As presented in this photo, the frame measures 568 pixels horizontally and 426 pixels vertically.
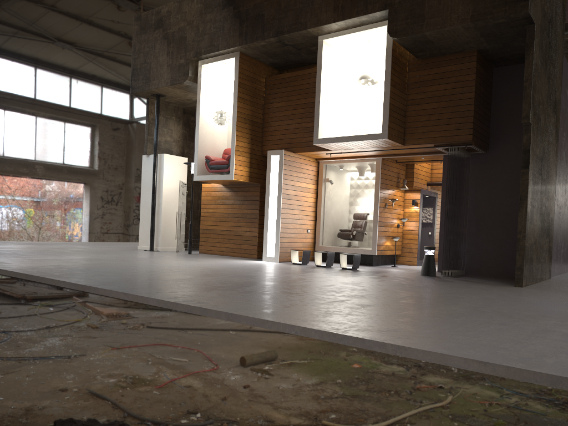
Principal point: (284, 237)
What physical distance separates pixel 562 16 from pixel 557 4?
78 centimetres

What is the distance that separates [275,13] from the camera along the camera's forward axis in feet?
40.7

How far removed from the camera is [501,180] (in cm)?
1180

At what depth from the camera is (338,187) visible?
1543 centimetres

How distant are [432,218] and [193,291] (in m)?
10.8

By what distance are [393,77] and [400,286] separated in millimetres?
5131

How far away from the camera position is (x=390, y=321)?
524 cm

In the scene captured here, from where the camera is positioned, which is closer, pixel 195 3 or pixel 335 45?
pixel 335 45

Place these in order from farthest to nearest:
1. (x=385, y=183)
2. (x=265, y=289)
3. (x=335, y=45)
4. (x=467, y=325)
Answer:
(x=385, y=183) → (x=335, y=45) → (x=265, y=289) → (x=467, y=325)

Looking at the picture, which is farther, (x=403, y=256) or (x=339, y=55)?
(x=403, y=256)

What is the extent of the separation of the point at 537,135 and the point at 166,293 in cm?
819

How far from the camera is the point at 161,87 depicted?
49.4ft

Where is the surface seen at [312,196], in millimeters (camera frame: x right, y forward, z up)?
(849, 14605, 1217)

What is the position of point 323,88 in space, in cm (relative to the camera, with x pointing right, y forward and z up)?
(99, 1225, 372)

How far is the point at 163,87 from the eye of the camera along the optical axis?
15075 millimetres

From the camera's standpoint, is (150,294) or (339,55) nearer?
(150,294)

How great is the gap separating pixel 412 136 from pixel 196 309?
26.2 ft

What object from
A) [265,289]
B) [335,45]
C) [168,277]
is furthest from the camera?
[335,45]

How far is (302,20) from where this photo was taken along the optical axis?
11.9 meters

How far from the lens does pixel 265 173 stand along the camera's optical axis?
48.1 feet

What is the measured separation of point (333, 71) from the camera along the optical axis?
12568 millimetres

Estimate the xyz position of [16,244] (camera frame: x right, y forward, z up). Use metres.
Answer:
(-8.70, 16.01, -0.24)

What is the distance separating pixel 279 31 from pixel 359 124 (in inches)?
126
